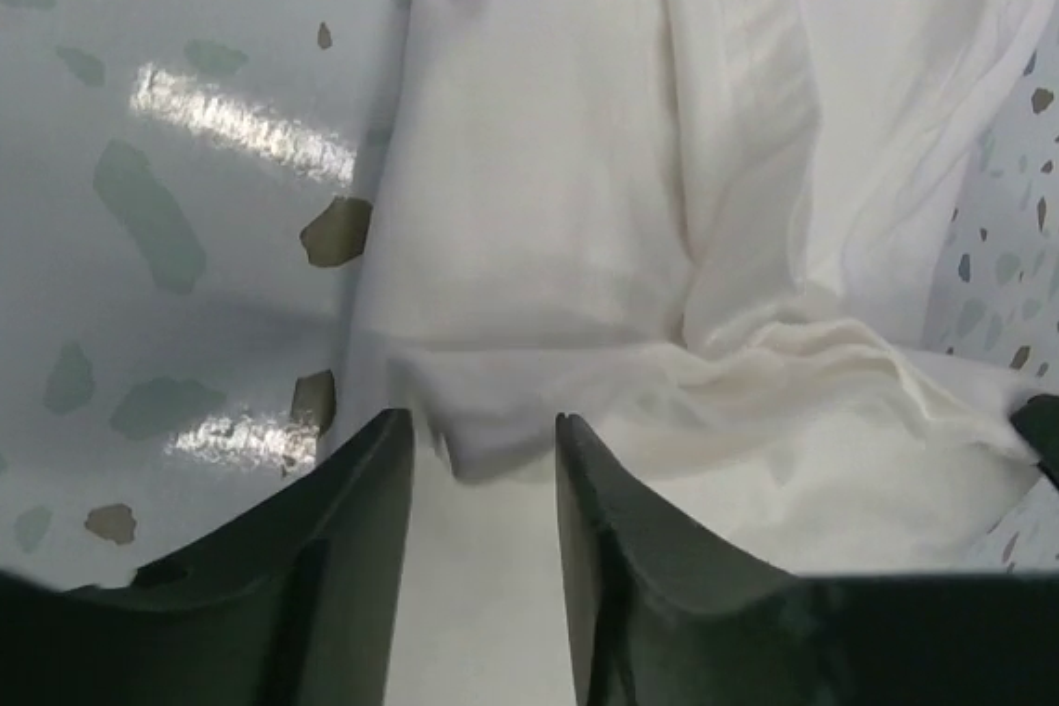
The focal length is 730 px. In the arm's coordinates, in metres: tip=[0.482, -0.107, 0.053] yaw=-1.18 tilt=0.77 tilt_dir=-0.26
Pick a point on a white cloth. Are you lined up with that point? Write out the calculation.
White cloth: at (705, 77)
Spot straight below the gripper: (428, 385)
Error right in the picture ~ 0.081 m
Error up in the picture ~ 0.071 m
Picture right, in the arm's axes = (cos(yaw), sin(yaw)) = (cos(-1.18), sin(-1.18)) = (0.381, -0.925)
Picture up, in the arm's axes = (-sin(yaw), cos(yaw)) = (0.925, 0.381)
Move = error right * picture right + error up * picture up = 0.081 * (0.381, -0.925) + 0.071 * (0.925, 0.381) = (0.097, -0.048) m
New position = tip + move = (0.482, -0.107) + (0.097, -0.048) = (0.579, -0.155) m
Length of the move = sqrt(0.097**2 + (-0.048)**2) = 0.108 m
Lined up (within 0.02 m)? 0.108 >= 0.02, so no
